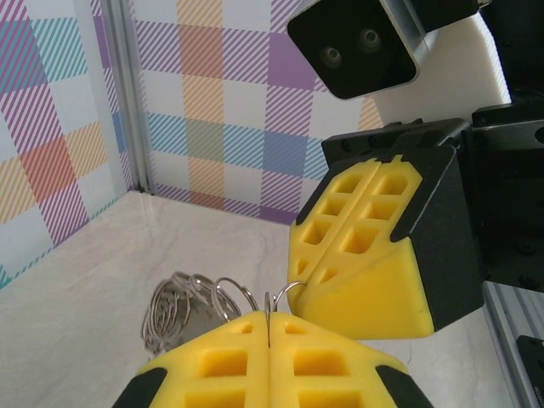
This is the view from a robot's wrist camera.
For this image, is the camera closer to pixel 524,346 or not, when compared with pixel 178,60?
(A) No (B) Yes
B
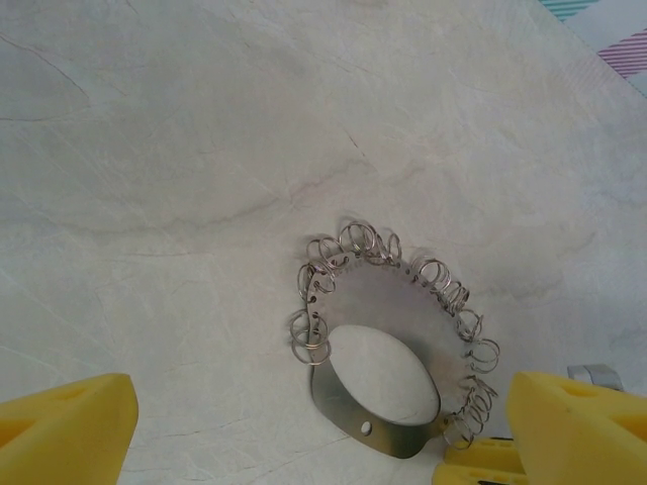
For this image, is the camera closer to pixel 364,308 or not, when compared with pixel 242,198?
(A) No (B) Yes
A
